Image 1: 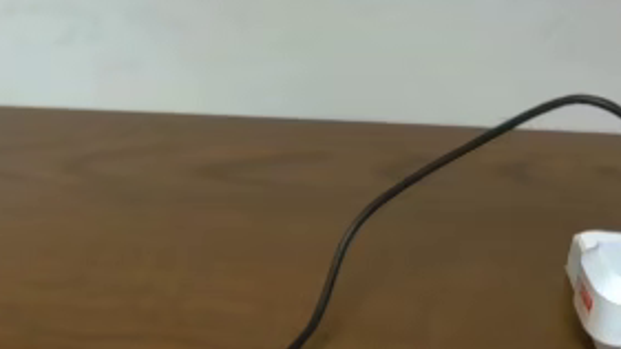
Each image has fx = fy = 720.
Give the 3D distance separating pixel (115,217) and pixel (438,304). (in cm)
22.3cm
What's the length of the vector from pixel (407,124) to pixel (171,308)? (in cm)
30.0cm
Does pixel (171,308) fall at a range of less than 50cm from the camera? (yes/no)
Yes
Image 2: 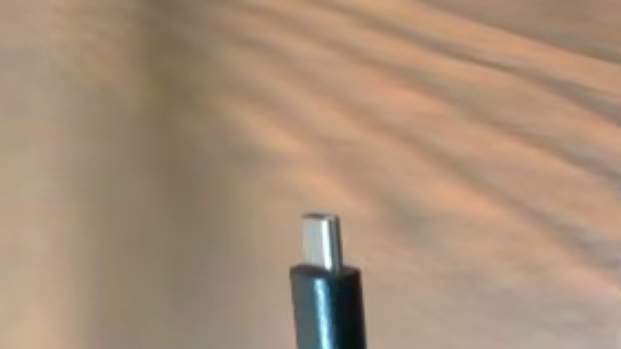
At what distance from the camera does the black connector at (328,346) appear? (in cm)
8.7cm
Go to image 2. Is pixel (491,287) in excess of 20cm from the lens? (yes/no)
No
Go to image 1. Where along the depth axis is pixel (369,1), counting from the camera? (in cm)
57.8cm
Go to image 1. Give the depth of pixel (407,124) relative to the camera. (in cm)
61.9cm
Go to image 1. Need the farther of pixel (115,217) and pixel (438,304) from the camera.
Pixel (115,217)
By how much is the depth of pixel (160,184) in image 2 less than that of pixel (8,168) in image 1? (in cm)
23.7cm
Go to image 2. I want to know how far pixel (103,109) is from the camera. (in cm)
37.1cm
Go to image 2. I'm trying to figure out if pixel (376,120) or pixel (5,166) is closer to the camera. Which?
Pixel (376,120)
